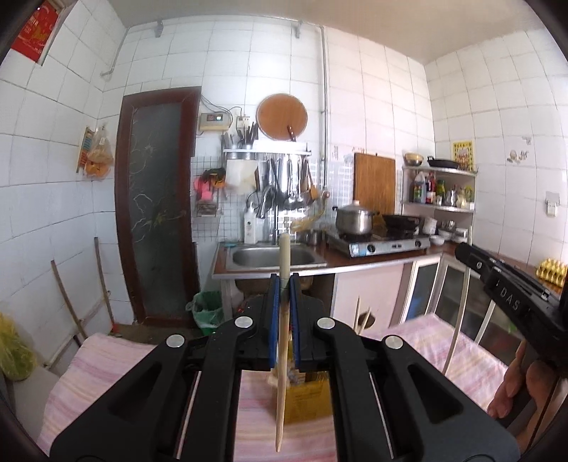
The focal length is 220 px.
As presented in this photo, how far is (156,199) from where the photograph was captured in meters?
1.379

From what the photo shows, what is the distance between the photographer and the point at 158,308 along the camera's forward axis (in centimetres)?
151.3

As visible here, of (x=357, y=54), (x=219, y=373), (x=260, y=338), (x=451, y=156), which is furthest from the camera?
(x=451, y=156)

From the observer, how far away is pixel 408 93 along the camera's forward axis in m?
1.676

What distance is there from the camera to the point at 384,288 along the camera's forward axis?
1.288 metres

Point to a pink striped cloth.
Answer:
[458,355]

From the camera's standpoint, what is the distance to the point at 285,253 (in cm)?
13.0

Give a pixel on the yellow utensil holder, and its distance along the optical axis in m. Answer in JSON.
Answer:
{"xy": [306, 399], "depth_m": 0.261}

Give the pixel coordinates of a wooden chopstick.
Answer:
(282, 355)

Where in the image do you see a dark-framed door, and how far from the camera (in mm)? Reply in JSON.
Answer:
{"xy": [156, 206], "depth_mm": 1385}

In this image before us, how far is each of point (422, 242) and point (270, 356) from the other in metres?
1.592

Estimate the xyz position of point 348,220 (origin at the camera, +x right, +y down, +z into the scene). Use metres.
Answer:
(0.387, -0.038, 1.292)

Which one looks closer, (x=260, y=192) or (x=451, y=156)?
(x=260, y=192)

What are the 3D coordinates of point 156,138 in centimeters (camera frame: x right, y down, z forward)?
(-92.2, -63.0, 129.4)

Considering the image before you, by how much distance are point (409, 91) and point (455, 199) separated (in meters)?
1.198

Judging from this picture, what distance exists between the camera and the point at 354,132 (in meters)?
1.606

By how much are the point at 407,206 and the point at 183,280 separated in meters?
2.034

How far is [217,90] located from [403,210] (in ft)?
6.134

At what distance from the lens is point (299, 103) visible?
4.758ft

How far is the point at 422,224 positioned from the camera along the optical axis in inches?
72.20

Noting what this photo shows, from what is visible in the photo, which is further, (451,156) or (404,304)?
(451,156)
